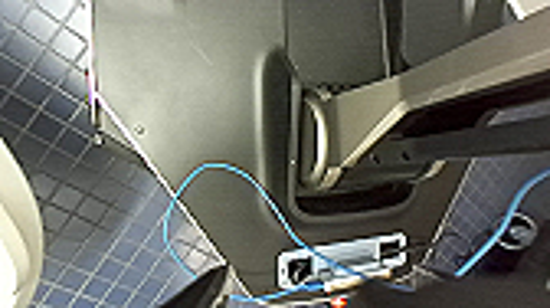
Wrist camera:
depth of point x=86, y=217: 62.2 centimeters
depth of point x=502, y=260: 109.6 centimeters
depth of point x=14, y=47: 52.5 centimeters
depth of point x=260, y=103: 37.8 centimeters
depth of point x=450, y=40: 46.9 centimeters
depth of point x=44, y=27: 53.3 centimeters
